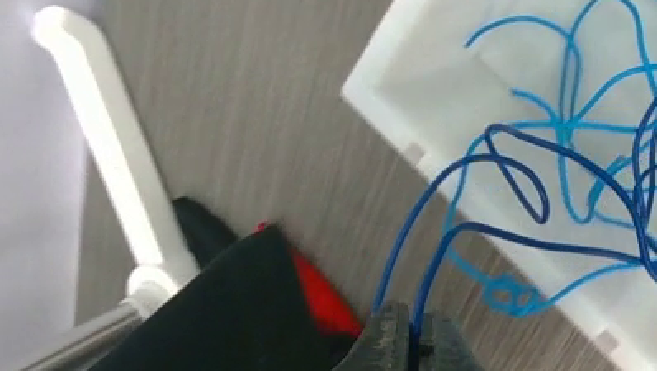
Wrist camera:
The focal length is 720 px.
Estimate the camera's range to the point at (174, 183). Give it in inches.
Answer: Approximately 18.0 in.
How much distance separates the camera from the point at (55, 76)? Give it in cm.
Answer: I'd estimate 47.9 cm.
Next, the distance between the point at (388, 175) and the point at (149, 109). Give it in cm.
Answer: Straight line: 17.4 cm.
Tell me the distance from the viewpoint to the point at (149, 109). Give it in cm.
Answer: Maybe 45.1 cm.
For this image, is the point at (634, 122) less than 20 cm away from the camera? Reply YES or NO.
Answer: NO
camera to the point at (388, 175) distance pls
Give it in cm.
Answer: Somewhere near 35.1 cm.
